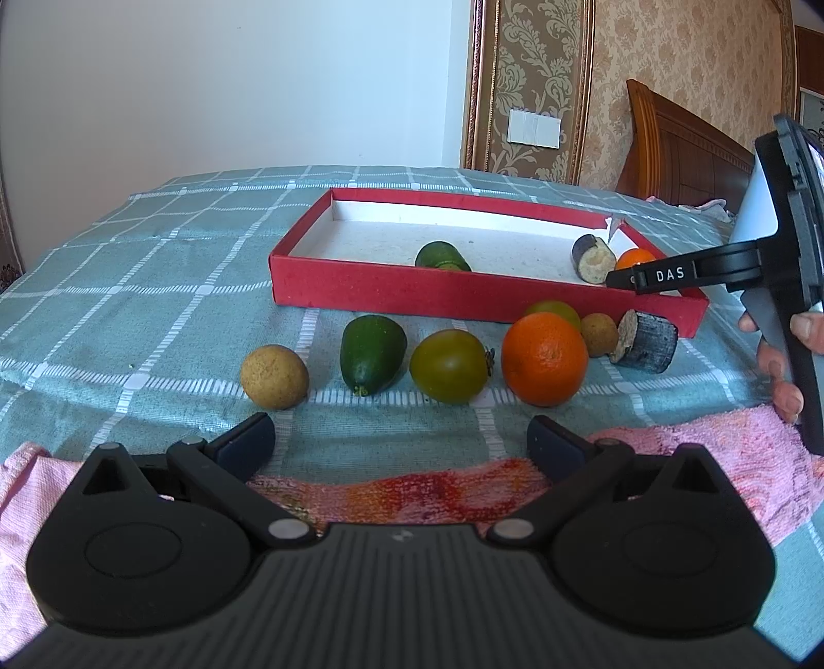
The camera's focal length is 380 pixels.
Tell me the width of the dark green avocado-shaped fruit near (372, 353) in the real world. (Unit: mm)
Best guess: 30mm.
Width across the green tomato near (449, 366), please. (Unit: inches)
Something like 1.4in.
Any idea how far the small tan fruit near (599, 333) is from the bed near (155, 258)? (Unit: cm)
roughly 36.7cm
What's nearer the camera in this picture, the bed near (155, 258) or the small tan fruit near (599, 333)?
The small tan fruit is nearer.
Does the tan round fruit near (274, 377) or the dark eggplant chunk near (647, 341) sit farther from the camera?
My answer is the dark eggplant chunk.
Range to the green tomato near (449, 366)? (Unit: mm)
Depth: 163mm.
